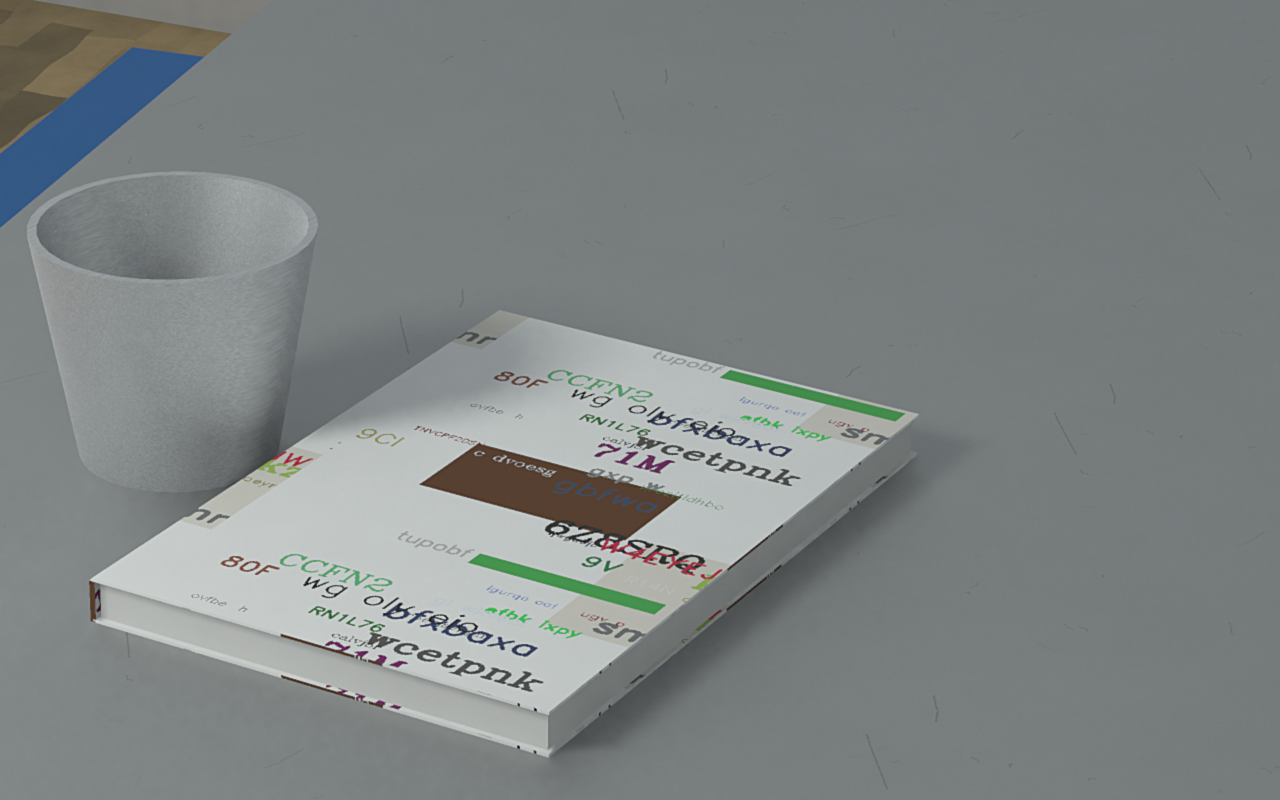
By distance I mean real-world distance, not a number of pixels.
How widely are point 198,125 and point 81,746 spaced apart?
0.48 metres

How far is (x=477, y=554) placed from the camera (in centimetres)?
137.7

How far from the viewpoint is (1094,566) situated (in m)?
1.41

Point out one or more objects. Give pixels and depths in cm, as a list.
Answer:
- cup (174, 343): 141.4 cm

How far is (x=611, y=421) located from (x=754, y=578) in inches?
3.78

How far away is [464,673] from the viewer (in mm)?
1309

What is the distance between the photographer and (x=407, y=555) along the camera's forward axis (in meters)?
1.38

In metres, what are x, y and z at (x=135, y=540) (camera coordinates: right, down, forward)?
(-0.157, 0.044, 1.415)

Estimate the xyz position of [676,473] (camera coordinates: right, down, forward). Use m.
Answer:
(0.011, 0.023, 1.430)

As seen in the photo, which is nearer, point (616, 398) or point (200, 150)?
point (616, 398)

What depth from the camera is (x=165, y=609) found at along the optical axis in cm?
135.2

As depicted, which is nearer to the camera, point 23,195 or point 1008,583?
point 1008,583

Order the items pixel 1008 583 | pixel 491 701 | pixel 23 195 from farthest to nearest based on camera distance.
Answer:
1. pixel 23 195
2. pixel 1008 583
3. pixel 491 701

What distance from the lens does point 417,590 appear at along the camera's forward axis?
135.5 centimetres

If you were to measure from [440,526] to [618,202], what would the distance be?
303 millimetres

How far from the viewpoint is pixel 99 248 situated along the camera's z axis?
147.7 centimetres

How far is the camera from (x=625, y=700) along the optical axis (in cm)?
132.6

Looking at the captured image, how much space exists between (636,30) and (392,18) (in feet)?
0.33
